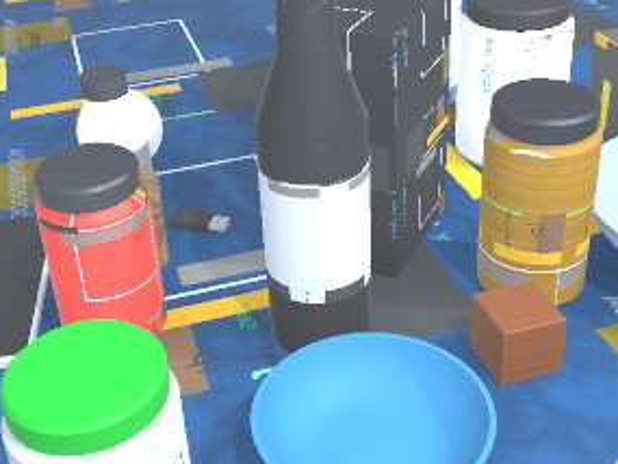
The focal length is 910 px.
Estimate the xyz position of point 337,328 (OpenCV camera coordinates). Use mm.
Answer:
(16, 54, 512)

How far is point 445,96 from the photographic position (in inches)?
23.46

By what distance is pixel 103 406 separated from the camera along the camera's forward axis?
346 millimetres

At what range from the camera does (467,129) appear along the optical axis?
2.250 feet

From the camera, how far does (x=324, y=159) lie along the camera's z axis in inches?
17.78

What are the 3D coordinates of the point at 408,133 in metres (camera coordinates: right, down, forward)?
(0.060, -0.060, 0.544)

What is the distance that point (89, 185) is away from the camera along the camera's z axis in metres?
0.472

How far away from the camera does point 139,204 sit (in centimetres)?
49.2

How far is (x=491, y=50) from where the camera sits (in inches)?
25.08

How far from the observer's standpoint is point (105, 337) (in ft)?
1.248
